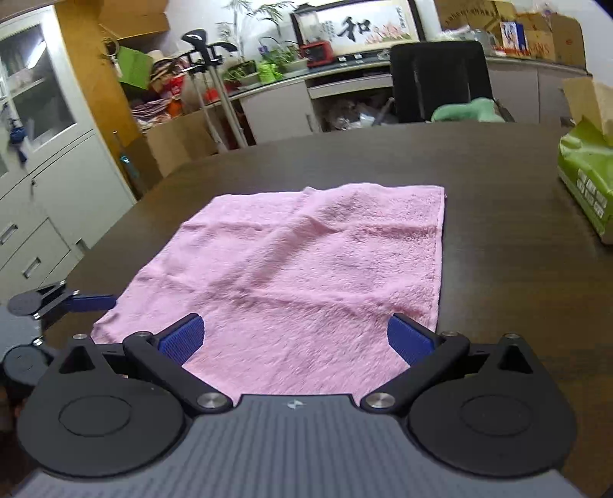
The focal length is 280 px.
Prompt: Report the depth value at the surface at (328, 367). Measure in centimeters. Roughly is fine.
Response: 17 cm

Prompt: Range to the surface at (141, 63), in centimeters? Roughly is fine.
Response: 157 cm

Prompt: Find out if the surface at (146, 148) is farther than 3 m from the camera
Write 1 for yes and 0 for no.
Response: 0

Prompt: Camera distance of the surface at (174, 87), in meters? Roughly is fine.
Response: 1.81 m

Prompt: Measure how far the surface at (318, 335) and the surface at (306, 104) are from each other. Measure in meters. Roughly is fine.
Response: 1.51 m

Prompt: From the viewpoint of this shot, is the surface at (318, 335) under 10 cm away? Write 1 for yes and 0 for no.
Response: 0

